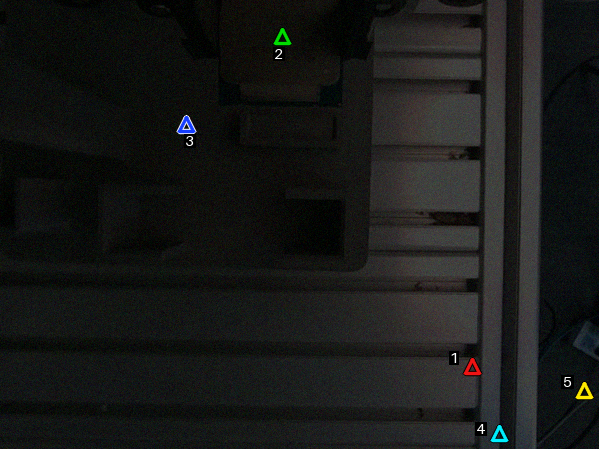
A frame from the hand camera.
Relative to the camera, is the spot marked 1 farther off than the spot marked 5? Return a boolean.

False

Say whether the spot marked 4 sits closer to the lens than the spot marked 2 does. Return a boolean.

False

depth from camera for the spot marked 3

Approximately 24.7 centimeters.

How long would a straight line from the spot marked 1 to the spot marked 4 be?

Approximately 4.5 centimeters.

